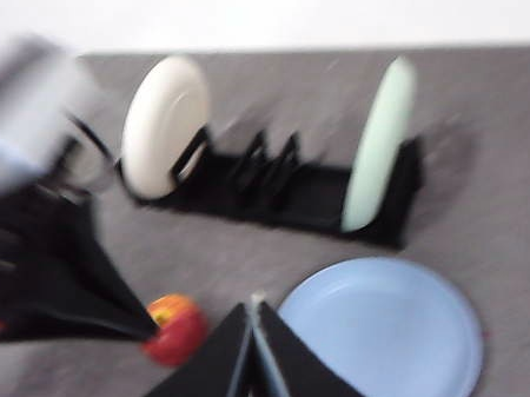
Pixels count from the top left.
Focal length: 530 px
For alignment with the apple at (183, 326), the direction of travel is left.
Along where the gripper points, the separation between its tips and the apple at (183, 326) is 36.0 cm.
